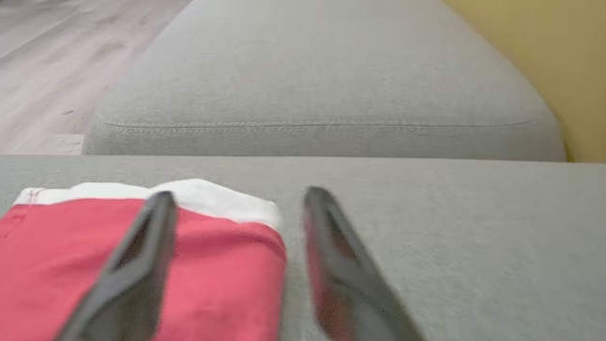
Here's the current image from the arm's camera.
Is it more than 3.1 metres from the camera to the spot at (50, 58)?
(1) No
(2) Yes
1
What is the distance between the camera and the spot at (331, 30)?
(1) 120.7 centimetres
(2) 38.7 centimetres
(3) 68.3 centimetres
3
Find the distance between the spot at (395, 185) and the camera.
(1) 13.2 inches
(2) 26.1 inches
1
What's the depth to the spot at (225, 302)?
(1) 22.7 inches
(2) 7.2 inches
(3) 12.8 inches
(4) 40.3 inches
2
